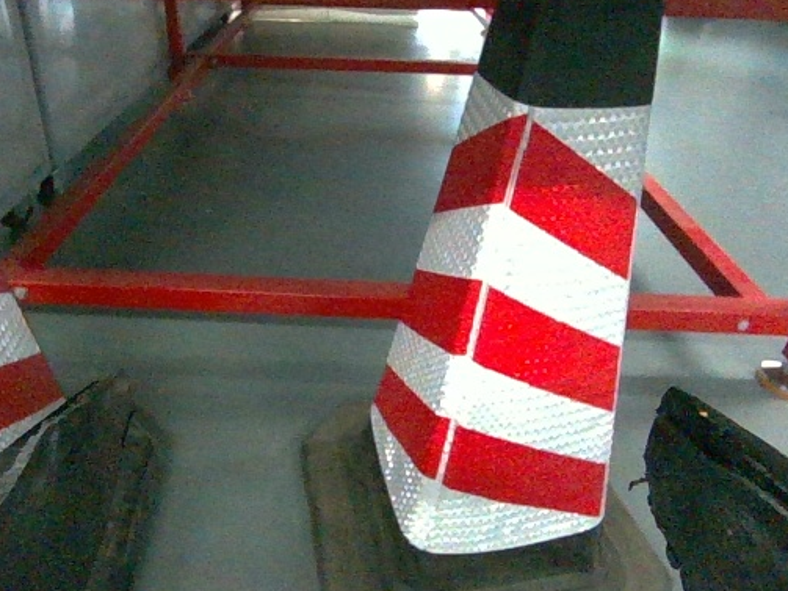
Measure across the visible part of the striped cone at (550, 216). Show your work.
Actual span ≈ 15.7 cm
Edge pixels: (437, 203), (633, 226)
Apparent span = √((633 − 437)² + (226 − 203)²) = 197 px
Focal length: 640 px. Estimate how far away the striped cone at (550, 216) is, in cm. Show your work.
Distance = focal length × actual span / apparent span = 640 × 15.7 / 197 = 51.0 cm
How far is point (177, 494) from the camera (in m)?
0.75
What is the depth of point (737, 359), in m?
1.00
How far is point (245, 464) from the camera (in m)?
0.79
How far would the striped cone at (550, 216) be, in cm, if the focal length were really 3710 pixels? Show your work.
Distance = focal length × actual span / apparent span = 3710 × 15.7 / 197 = 295.7 cm
